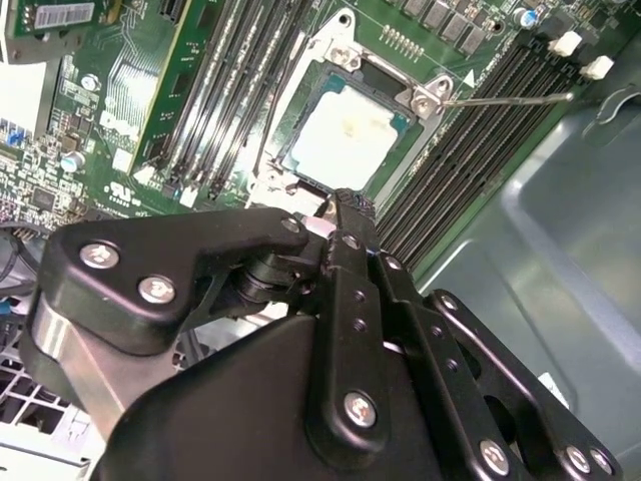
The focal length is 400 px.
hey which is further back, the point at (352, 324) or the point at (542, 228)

Farther: the point at (542, 228)

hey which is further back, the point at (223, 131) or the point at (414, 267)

Farther: the point at (414, 267)

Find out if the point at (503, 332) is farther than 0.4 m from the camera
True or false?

False

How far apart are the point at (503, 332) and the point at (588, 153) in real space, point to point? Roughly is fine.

It's about 0.09 m.

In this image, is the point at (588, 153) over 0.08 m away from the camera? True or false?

True

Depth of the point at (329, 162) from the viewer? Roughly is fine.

Approximately 0.20 m.

